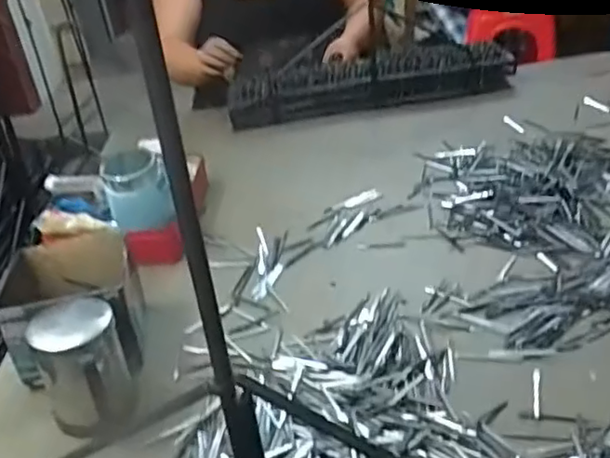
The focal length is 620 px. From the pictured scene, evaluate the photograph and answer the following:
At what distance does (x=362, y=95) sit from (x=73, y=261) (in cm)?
59.4

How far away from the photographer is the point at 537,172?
85.9cm

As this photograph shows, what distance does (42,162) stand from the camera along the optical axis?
1.43 meters

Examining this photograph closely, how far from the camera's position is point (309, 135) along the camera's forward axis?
1.05 meters

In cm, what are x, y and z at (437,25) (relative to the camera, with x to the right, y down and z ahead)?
(38.3, -58.8, 179.2)

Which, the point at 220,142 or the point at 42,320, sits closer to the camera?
the point at 42,320

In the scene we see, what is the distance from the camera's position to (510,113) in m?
1.01

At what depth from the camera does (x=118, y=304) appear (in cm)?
63.5

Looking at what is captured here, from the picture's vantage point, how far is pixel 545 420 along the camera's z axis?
22.03 inches

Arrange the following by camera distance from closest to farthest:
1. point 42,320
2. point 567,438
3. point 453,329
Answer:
point 567,438
point 42,320
point 453,329

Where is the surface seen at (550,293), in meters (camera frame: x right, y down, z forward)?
(0.269, 0.071, 0.680)

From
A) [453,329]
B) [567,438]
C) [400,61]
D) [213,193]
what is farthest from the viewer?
[400,61]

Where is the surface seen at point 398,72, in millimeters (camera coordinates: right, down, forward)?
(163, -273, 1079)

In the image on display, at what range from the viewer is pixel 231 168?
1.02m

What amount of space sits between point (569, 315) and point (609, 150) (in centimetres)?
33.7

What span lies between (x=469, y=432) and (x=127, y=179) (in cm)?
49.7

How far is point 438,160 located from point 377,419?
48.3 centimetres

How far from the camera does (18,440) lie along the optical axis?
0.62 meters

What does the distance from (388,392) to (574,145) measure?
520 millimetres

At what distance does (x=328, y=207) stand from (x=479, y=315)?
283 millimetres

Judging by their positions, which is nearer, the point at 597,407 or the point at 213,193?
the point at 597,407

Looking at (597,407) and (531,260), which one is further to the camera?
(531,260)

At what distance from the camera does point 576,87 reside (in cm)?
102.7
